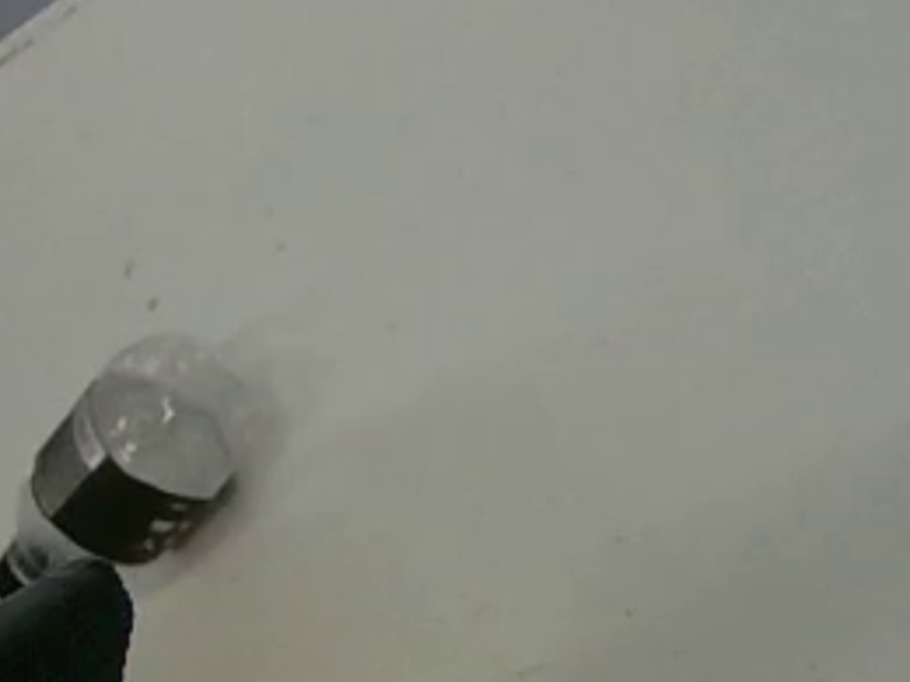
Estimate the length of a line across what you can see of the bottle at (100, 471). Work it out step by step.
Actual span ≈ 6.3 cm
Endpoints: (56, 432), (181, 544)
Apparent span = sqrt((181 - 56)^2 + (544 - 432)^2) = 168 px
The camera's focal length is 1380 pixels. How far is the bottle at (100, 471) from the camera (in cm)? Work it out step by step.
Distance from the camera = focal length * actual span / apparent span = 1380 * 6.3 / 168 = 51.8 cm
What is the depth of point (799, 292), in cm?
44.7
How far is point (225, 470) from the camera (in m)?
0.518
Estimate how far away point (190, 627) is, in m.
0.531
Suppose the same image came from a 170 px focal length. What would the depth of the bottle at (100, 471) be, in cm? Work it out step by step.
Distance from the camera = focal length * actual span / apparent span = 170 * 6.3 / 168 = 6.4 cm
